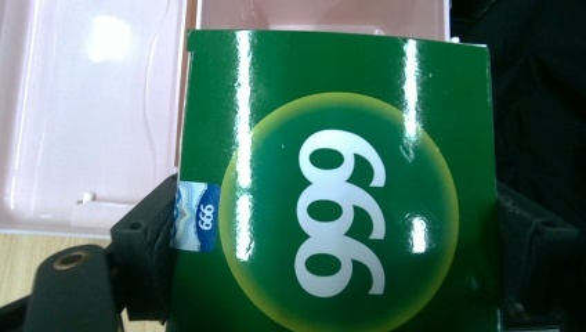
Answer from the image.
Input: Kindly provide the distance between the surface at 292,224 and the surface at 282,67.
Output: 39 millimeters
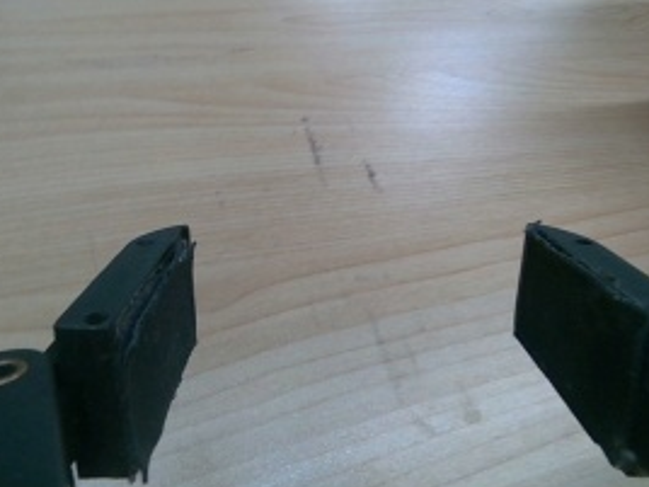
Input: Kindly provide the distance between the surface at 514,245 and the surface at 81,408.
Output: 249 millimeters
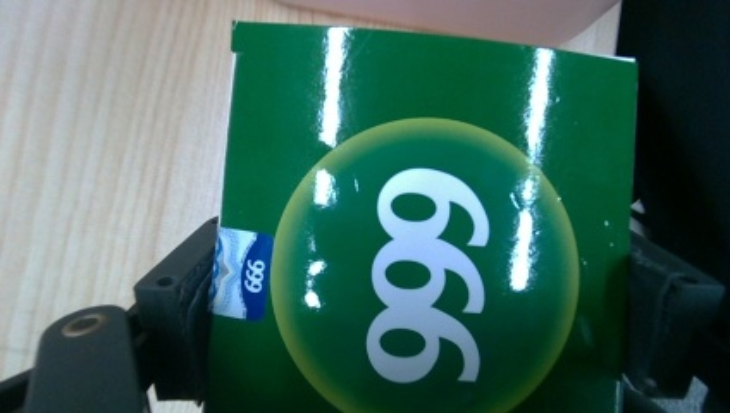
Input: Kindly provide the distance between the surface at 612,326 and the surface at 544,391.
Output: 18 millimeters
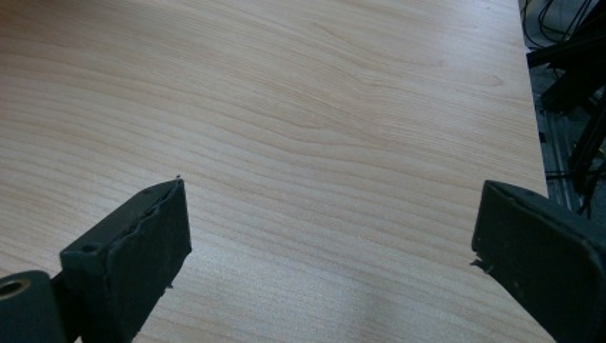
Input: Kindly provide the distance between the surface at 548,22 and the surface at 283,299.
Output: 2634 millimeters
